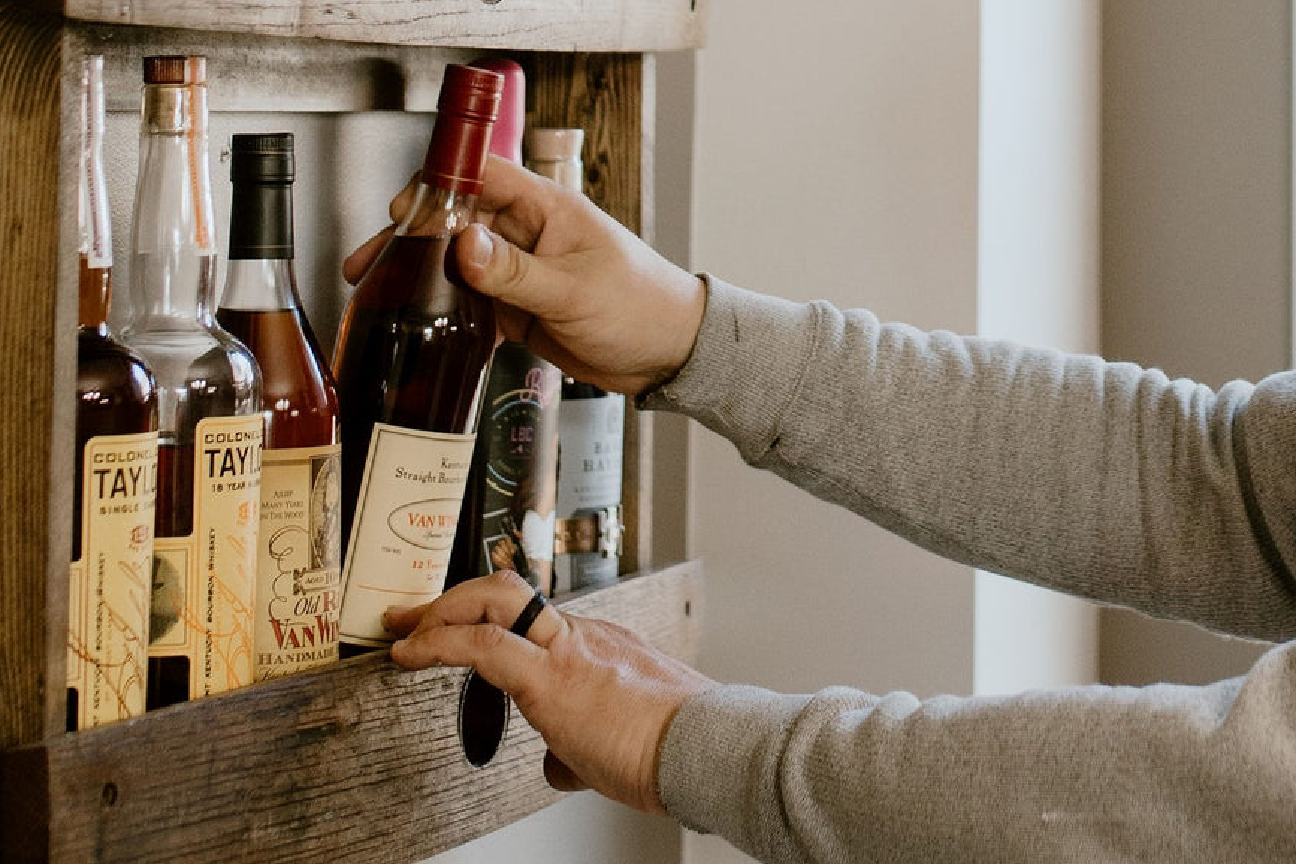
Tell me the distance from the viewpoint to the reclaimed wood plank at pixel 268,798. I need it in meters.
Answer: The reclaimed wood plank at pixel 268,798 sits about 1.60 m away.
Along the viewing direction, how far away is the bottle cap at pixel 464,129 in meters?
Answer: The camera is 1.71 m from the bottle cap at pixel 464,129.
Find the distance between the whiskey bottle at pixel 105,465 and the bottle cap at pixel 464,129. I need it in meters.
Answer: I get 0.29 m.
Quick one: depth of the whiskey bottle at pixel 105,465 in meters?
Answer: The whiskey bottle at pixel 105,465 sits about 1.54 m away.
